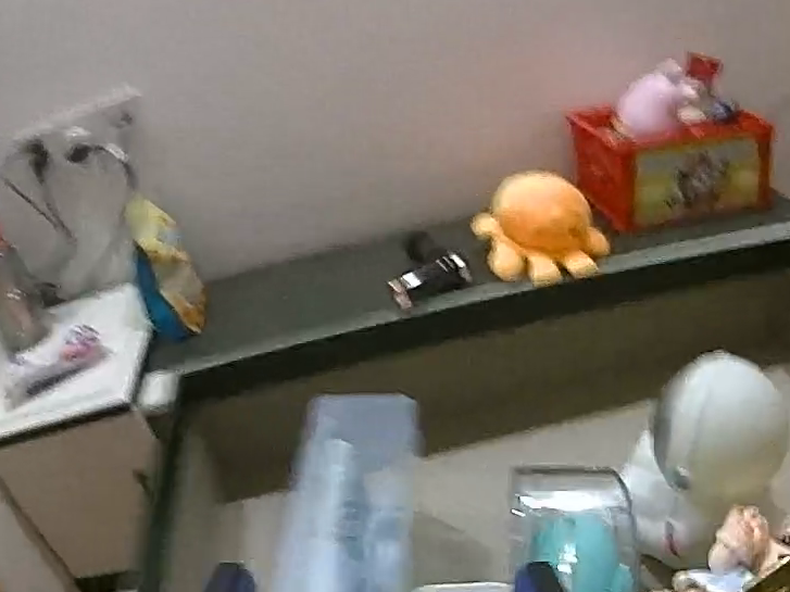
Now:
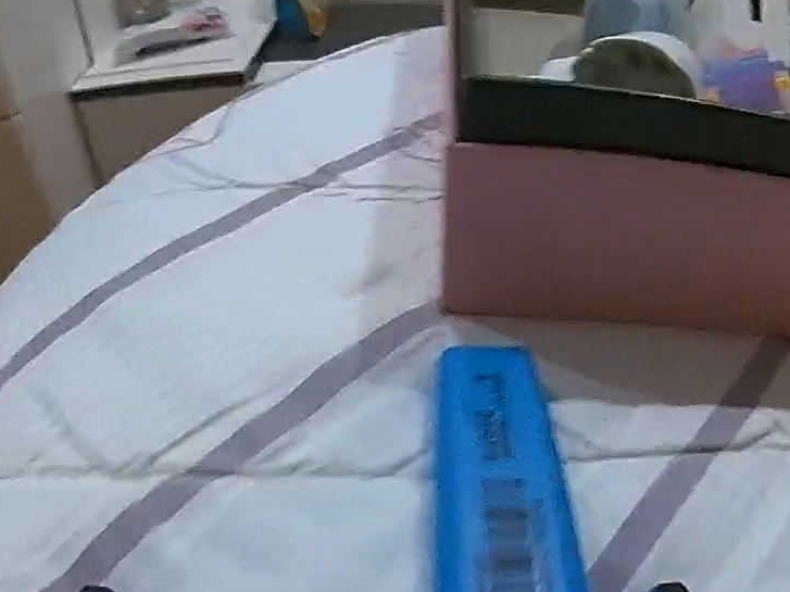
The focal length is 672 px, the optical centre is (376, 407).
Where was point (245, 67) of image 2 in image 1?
[128, 395]
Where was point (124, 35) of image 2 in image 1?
[10, 373]
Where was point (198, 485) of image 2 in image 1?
out of view
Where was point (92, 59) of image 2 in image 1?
out of view
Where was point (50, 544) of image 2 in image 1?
out of view
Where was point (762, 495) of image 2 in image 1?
out of view
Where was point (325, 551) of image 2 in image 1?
out of view
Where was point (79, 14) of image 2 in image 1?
out of view
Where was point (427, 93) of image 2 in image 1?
out of view
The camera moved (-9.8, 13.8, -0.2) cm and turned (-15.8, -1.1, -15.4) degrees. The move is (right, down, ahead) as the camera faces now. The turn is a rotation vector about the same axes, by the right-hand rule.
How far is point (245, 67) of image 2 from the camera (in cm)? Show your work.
Same point in image 1: (128, 395)
Lens distortion: too large to triangulate
Depth ≈ 85.3 cm
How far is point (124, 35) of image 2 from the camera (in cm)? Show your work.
Same point in image 1: (10, 373)
Lens distortion: too large to triangulate
Depth ≈ 96.7 cm
